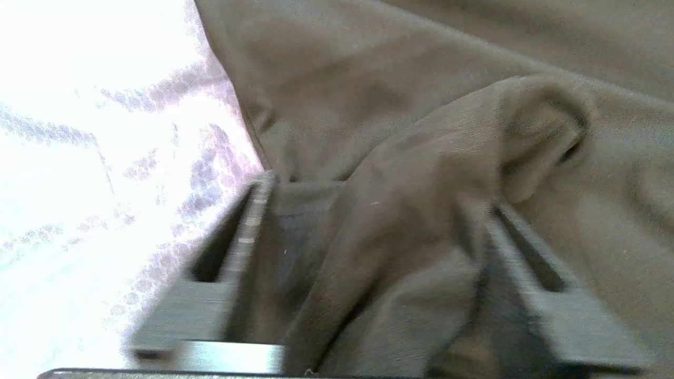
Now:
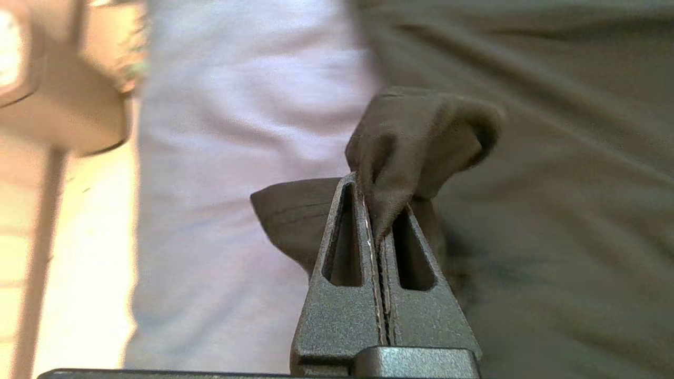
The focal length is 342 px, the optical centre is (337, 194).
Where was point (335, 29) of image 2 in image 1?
out of view
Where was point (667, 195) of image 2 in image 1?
[634, 137]
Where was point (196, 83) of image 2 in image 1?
out of view
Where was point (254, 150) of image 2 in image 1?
[58, 158]
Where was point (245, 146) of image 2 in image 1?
[47, 153]
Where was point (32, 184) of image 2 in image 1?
out of view
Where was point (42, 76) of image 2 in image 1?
out of view
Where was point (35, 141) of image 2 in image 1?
out of view
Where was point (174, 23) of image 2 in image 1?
out of view
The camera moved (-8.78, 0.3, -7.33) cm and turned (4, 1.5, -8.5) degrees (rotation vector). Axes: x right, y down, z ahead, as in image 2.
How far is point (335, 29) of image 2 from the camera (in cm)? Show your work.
Match in image 1: out of view, so can't triangulate
Estimated depth ≈ 26.8 cm
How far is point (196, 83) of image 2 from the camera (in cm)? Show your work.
Match in image 1: out of view, so can't triangulate
Estimated depth ≈ 26.7 cm
